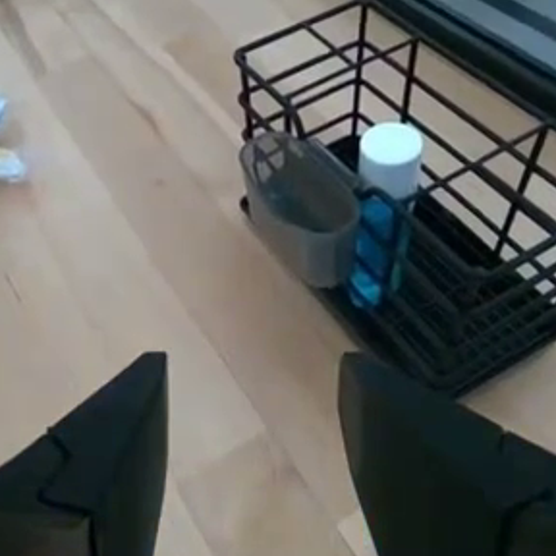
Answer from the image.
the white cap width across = 2.1cm
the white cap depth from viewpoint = 22.9cm
